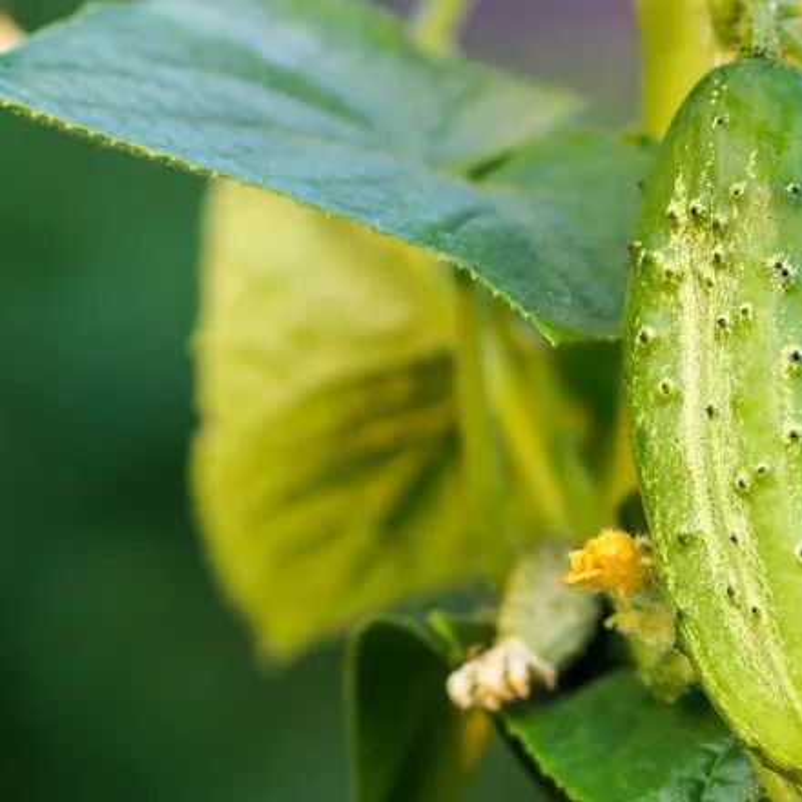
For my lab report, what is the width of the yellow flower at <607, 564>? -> approx. 0.010 m
